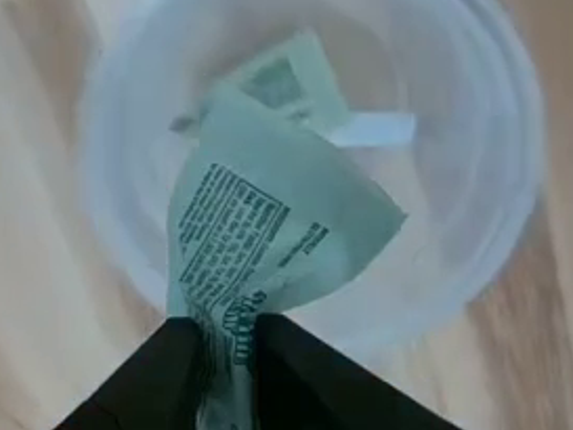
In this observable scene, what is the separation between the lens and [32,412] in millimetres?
295

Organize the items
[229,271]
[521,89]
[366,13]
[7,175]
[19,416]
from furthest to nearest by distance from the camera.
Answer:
[19,416] > [7,175] > [366,13] > [521,89] > [229,271]

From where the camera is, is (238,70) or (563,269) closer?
(238,70)

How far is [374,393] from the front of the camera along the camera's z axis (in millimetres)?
79

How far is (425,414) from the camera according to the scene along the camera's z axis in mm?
74

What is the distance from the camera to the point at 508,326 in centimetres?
27.0

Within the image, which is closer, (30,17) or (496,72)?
(496,72)

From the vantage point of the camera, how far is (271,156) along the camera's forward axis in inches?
4.43

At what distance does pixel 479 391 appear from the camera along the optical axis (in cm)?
28.0

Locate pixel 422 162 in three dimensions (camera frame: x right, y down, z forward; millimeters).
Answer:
(46, -18, 250)

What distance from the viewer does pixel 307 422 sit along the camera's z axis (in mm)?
79

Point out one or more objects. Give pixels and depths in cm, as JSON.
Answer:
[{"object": "green-and-white Stevia sachet", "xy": [269, 244], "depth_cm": 11.3}]

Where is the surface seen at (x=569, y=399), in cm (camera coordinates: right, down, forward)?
(10.6, 7.1, 27.9)

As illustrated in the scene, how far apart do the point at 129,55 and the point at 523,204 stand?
0.319ft

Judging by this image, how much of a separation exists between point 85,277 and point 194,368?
197mm

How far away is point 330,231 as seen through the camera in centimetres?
11.4

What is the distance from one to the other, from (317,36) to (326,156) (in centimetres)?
12.8
